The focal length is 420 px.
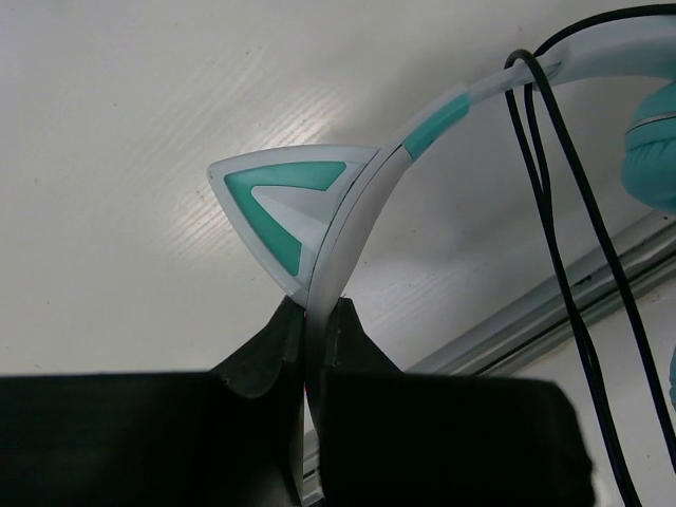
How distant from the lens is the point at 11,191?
0.27 m

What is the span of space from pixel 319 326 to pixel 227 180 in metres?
0.05

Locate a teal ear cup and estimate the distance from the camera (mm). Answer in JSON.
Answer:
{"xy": [655, 148], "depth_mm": 128}

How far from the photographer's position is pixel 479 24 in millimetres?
223

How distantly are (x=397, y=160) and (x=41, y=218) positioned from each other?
27.0 centimetres

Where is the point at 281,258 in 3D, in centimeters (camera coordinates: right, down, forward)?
(-1.7, 0.0, 12.3)

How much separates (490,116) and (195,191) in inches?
7.28

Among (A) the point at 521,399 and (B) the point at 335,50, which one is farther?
(B) the point at 335,50

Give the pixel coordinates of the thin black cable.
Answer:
(549, 211)

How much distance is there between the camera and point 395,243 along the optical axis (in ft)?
0.87

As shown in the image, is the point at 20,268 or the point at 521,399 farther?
the point at 20,268

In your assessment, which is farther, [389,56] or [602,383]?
[602,383]

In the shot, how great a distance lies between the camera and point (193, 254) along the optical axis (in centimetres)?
27.8

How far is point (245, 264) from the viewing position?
27.8 centimetres

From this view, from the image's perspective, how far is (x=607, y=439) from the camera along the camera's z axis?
0.29m

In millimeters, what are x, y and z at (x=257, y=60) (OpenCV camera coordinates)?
(-46, -113, 237)

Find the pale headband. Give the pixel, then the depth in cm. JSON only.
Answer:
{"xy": [359, 206], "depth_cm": 11.9}

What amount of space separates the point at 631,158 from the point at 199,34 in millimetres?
223

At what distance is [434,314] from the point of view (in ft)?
0.92

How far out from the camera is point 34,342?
0.31 meters
